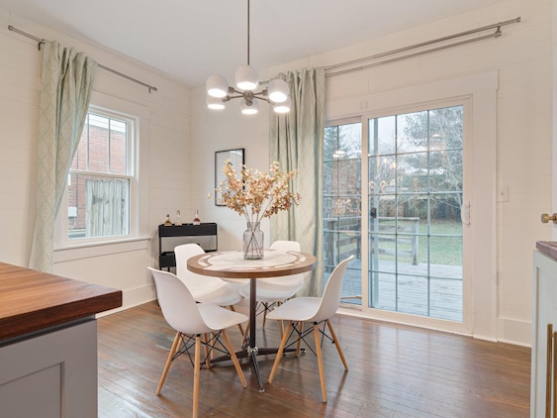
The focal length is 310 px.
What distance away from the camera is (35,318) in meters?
0.63

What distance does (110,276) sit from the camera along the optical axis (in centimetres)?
358

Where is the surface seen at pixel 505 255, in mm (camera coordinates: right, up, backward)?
(1963, -398, -2661)

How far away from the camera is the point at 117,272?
12.0 feet

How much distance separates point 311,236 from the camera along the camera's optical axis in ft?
11.3

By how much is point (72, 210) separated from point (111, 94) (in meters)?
1.35

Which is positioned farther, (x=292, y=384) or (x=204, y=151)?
(x=204, y=151)

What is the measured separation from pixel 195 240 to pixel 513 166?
3.70 m

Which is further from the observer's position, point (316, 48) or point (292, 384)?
point (316, 48)

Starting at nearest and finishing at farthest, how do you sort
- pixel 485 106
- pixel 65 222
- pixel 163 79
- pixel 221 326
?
pixel 221 326
pixel 485 106
pixel 65 222
pixel 163 79

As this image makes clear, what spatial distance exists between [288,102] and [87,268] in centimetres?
272

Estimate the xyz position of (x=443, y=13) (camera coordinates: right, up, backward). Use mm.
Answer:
(1500, 1773, -2799)

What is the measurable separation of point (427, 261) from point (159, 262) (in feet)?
9.84

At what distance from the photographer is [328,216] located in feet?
11.8

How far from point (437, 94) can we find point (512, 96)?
1.93ft

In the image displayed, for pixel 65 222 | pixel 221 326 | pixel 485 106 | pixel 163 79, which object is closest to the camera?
pixel 221 326

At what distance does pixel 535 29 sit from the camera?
2.51 metres

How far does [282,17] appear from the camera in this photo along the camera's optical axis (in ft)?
9.44

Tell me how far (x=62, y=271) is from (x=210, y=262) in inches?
75.3

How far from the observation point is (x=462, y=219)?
9.30ft

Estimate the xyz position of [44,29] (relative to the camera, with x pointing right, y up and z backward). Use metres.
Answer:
(-2.22, 1.70, -3.03)

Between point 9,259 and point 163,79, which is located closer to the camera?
point 9,259

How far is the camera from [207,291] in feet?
8.26
